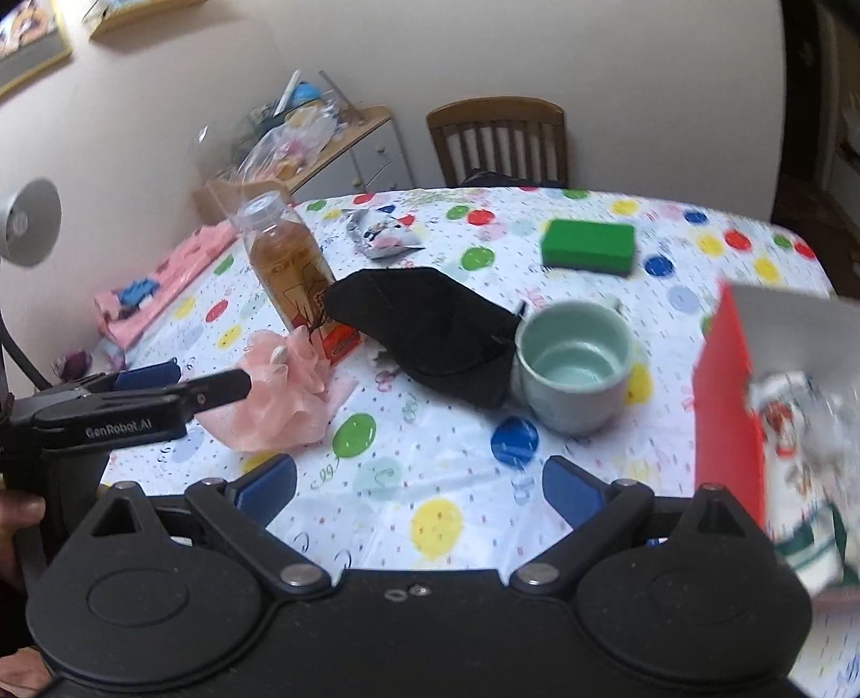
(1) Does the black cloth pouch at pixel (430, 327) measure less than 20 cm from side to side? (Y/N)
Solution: Y
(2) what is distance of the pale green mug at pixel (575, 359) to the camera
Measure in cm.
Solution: 30.5 cm
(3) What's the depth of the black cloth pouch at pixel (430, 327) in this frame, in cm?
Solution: 34.4 cm
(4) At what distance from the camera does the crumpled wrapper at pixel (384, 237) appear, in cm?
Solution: 49.7 cm
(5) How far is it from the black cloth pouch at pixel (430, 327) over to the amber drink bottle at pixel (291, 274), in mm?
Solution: 130 mm
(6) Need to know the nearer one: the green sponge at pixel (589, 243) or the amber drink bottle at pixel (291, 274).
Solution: the amber drink bottle
